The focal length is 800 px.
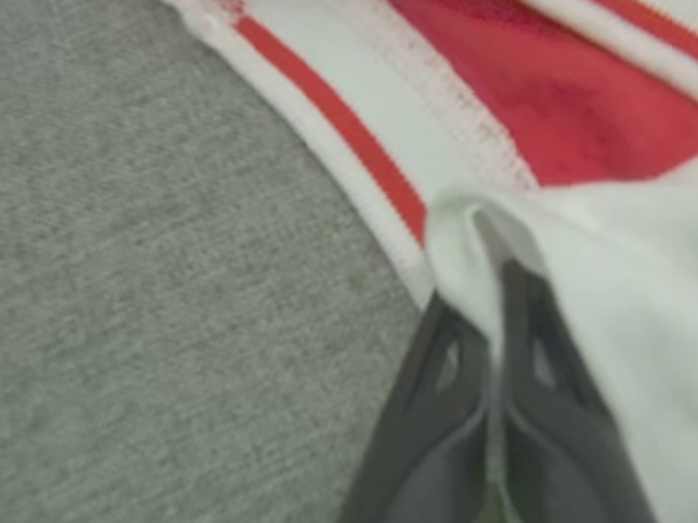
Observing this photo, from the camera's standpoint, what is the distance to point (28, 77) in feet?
0.41

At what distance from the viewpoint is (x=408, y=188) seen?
102 millimetres

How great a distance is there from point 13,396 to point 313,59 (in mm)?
59

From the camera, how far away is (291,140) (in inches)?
4.34

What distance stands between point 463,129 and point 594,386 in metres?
0.04

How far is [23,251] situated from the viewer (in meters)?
0.11

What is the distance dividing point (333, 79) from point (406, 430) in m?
0.05

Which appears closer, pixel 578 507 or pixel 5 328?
pixel 578 507

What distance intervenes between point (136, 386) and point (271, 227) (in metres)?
0.03

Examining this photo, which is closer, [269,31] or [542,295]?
[542,295]

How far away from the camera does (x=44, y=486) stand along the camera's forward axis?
10.1 centimetres

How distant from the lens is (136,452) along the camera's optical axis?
3.94 inches

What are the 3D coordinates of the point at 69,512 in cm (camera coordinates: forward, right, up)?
(10.0, -3.3, -2.9)

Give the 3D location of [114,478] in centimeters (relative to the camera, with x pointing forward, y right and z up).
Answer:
(10.0, -2.7, -2.6)

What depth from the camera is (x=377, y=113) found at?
10.7 cm

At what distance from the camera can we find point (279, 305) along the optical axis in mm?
102

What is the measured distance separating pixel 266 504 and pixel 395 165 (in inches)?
1.74

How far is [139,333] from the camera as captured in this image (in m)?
0.10

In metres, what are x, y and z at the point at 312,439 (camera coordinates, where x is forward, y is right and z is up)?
(0.095, -0.004, -0.021)

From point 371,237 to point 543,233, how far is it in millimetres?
25
